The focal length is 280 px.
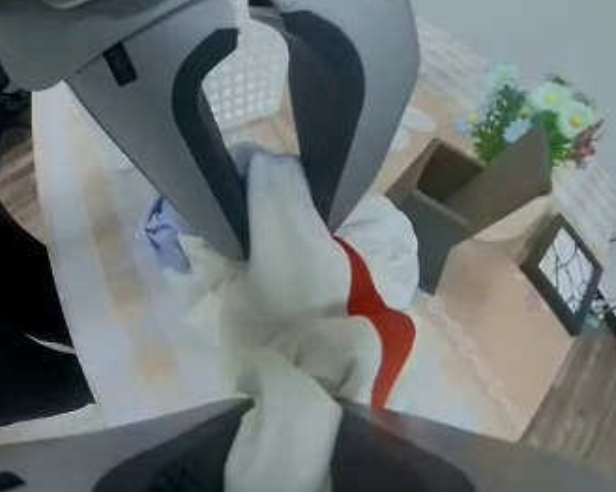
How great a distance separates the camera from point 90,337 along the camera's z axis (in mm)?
198

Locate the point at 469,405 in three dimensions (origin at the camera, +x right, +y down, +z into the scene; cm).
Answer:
(14.3, 14.0, 21.1)

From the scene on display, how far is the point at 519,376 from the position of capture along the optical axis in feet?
0.748

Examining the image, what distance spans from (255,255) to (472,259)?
0.268 metres

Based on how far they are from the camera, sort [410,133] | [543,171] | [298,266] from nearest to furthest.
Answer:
[298,266]
[543,171]
[410,133]

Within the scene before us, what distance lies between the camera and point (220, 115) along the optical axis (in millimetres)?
307

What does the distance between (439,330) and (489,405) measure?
8.6 cm

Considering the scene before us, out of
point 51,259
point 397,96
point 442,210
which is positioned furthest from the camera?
point 51,259

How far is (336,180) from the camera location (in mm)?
105

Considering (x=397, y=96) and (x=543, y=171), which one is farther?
(x=543, y=171)

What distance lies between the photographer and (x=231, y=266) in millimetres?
120

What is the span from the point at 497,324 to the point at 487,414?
8.9 cm

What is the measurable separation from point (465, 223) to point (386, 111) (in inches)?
5.00

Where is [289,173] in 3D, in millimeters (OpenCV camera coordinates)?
(-8, -31, 116)

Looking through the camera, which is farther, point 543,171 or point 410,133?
point 410,133

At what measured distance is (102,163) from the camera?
0.933 ft

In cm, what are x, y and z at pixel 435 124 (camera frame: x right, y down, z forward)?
(20.1, -19.2, 40.7)

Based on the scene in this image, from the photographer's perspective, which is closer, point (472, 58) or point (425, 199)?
point (425, 199)

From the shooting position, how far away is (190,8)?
5.0 cm

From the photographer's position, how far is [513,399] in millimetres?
216

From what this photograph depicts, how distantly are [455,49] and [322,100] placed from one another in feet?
2.592

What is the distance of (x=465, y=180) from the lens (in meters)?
0.229

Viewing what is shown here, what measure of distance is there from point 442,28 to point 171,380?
1003 mm
